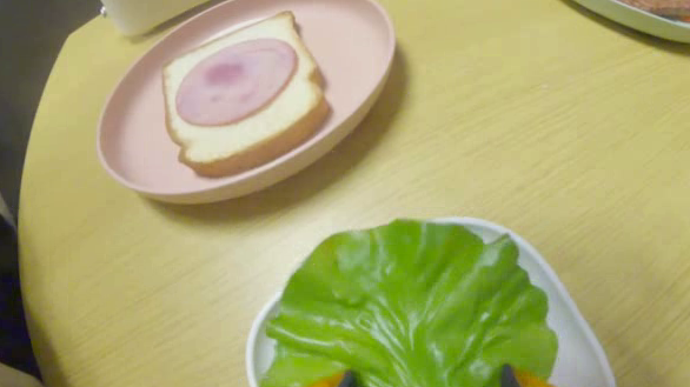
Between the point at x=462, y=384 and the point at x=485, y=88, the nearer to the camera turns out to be the point at x=462, y=384.
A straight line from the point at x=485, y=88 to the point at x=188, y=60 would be 20.4 centimetres long.
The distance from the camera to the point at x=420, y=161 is 19.8 centimetres.
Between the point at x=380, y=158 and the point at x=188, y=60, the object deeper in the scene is the point at x=188, y=60.
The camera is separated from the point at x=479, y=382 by 11.6 centimetres.
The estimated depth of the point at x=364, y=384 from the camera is 12.7 centimetres.
